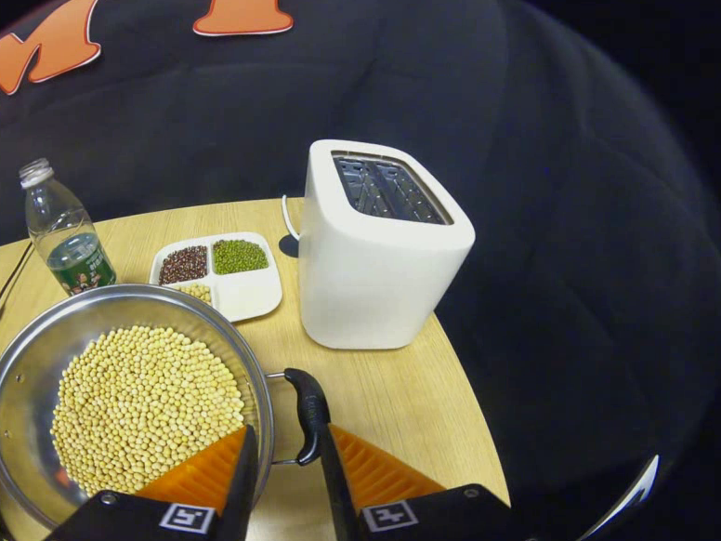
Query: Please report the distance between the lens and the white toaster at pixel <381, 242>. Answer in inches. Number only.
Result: 7.9
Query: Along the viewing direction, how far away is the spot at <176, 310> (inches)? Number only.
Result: 9.0
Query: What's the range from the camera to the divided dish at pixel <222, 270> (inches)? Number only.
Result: 13.2
